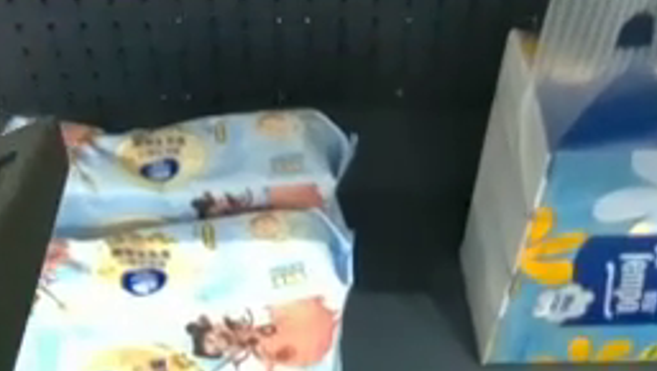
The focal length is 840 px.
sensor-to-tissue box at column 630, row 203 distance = 16.8in
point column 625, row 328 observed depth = 20.2in
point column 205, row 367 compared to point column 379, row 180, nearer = Point column 205, row 367
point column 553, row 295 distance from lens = 18.9in
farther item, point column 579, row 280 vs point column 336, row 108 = Point column 336, row 108
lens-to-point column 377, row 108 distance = 27.2in
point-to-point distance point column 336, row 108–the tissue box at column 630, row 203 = 12.4in
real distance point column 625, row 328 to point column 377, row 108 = 10.7in
